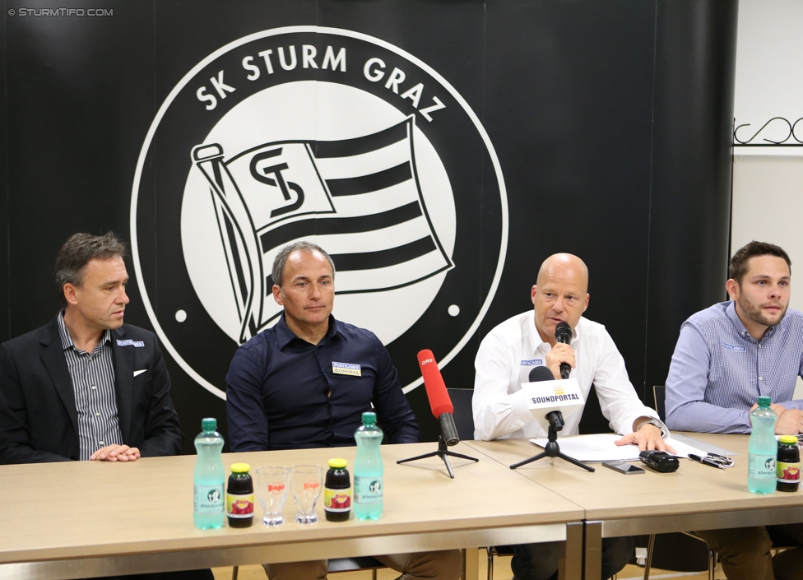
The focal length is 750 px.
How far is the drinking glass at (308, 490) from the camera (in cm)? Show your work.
Edges: (306, 465), (306, 523)
Real size across the line of sight ~ 13.6 cm
Apparent size = 523 - 465 = 58 px
Depth = focal length * real size / apparent size = 750 * 13.6 / 58 = 175.9 cm
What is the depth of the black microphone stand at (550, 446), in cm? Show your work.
Edges: (510, 467), (593, 467)
Real size across the line of sight ~ 25.3 cm
Apparent size = 593 - 510 = 83 px
Depth = focal length * real size / apparent size = 750 * 25.3 / 83 = 228.6 cm
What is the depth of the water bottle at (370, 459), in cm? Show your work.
Edges: (368, 411), (368, 519)
Real size across the line of sight ~ 25.5 cm
Apparent size = 519 - 411 = 108 px
Depth = focal length * real size / apparent size = 750 * 25.5 / 108 = 177.1 cm
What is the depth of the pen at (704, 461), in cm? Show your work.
Edges: (688, 456), (725, 467)
Real size across the line of sight ~ 12.2 cm
Apparent size = sqrt((725 - 688)**2 + (467 - 456)**2) = 39 px
Depth = focal length * real size / apparent size = 750 * 12.2 / 39 = 234.6 cm
